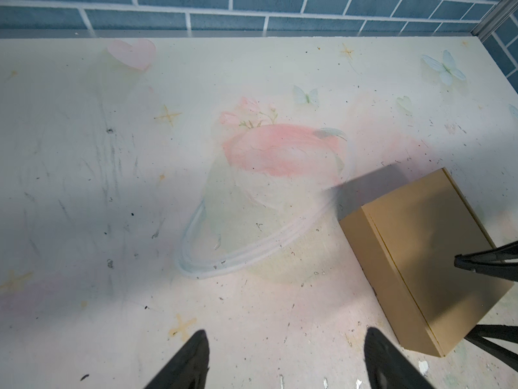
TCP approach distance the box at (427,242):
12.9 cm
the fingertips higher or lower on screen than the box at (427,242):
lower
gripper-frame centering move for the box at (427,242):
right 15.0 cm, down 4.8 cm
